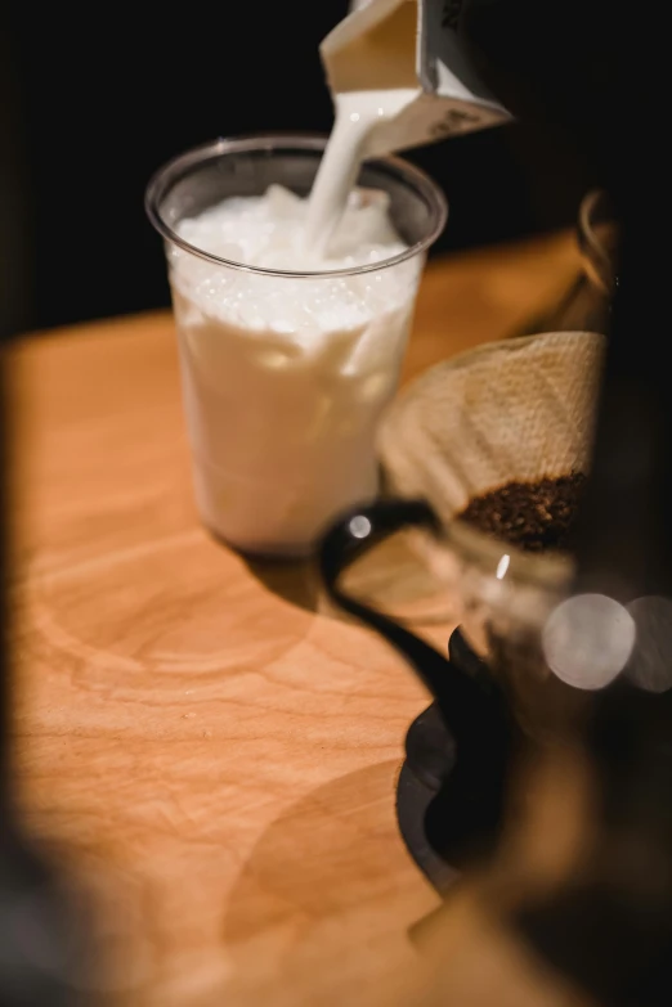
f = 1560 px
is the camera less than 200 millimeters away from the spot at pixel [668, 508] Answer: No
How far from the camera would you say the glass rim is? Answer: 497 millimeters
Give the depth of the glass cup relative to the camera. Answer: 438 millimeters
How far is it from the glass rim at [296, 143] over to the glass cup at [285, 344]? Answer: 92 millimeters
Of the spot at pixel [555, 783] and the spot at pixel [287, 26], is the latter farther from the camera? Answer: Yes
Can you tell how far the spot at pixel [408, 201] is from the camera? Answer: 480 millimeters
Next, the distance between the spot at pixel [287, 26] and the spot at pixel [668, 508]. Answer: 355 millimeters
